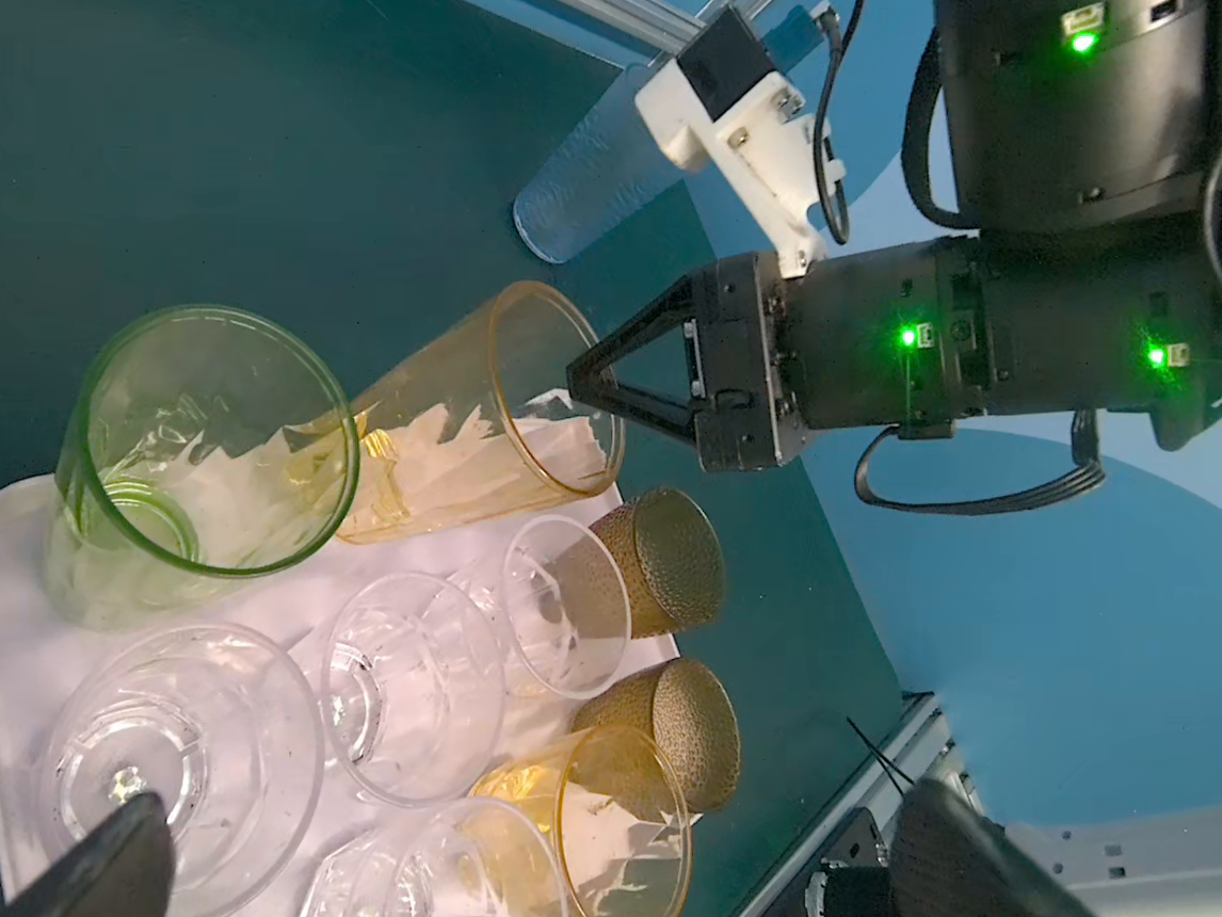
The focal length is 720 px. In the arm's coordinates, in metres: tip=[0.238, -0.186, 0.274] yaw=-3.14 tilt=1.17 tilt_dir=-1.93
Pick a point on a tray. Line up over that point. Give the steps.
Tray: at (31, 654)
Spot straight below the gripper: (80, 844)
Error right in the image ~ -0.035 m
Error up in the image ~ 0.058 m
Image right, in the arm's axes = (cos(yaw), sin(yaw)) = (cos(-3.14), sin(-3.14)) = (-1.000, -0.002)
Image up, in the arm's axes = (-sin(yaw), cos(yaw)) = (0.002, -1.000)
Move = error right * image right + error up * image up = -0.035 * (-1.000, -0.002) + 0.058 * (0.002, -1.000) = (0.035, -0.058) m
New position = tip + move = (0.238, -0.186) + (0.035, -0.058) = (0.273, -0.244) m
Distance to move = sqrt(0.035**2 + (-0.058)**2) = 0.068 m
Lined up before moving (within 0.02 m)? 0.068 >= 0.02, so no
